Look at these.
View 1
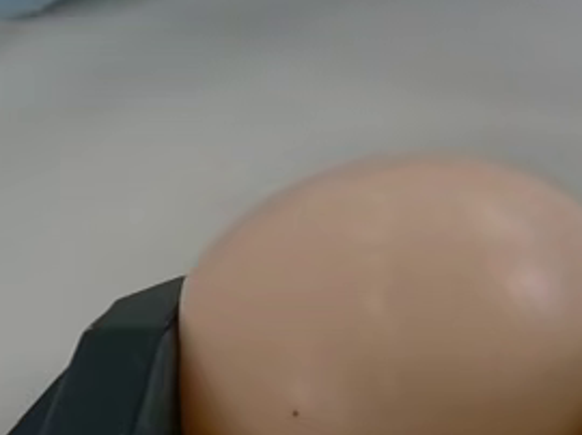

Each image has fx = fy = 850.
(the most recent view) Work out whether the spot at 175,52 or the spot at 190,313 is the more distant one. The spot at 175,52.
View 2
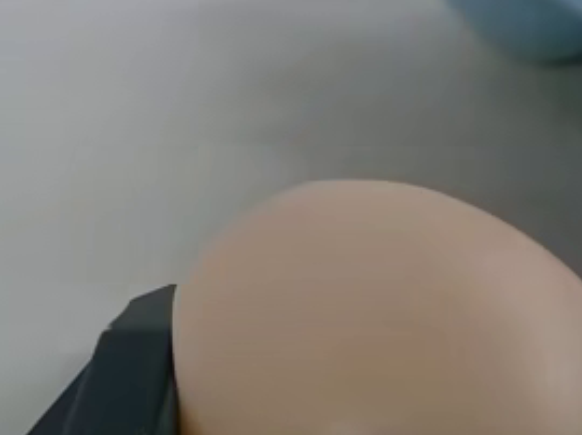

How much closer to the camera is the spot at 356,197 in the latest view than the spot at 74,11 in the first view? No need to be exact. 10cm.
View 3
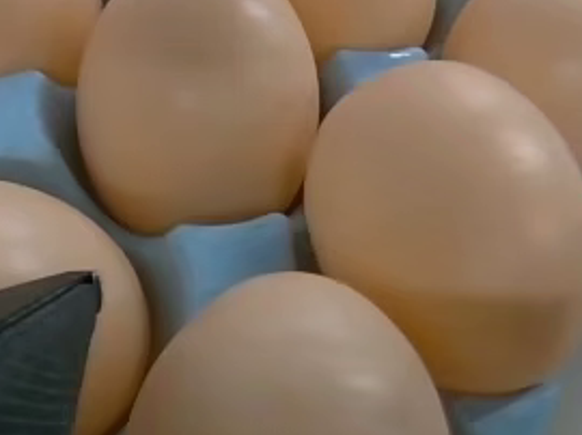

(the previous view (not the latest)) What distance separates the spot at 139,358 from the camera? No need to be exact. About 7cm.
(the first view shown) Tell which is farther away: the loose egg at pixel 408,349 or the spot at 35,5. The spot at 35,5.
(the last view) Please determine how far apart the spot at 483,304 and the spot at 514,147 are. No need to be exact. About 2cm.
